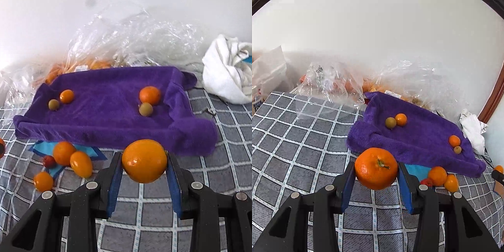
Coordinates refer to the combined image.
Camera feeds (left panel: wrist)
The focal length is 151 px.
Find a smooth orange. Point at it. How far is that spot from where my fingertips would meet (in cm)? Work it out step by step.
Where the fingertips would meet: at (145, 160), depth ≈ 12.9 cm
Smooth orange: at (144, 160), depth ≈ 10.0 cm
Ahead = object depth − fingertip depth = 10.0 − 12.9 = -2.9 cm
Right of the fingertips ≈ -0.1 cm
Down from the fingertips ≈ -0.8 cm
Distance = √(ahead² + right² + down²) = √((-2.9)² + (-0.1)² + (-0.8)²) = 3.0 cm
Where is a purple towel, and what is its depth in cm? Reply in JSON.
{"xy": [105, 121], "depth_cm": 27.1}
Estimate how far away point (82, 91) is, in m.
0.358
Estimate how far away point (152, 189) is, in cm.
17.8
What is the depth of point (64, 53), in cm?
47.1
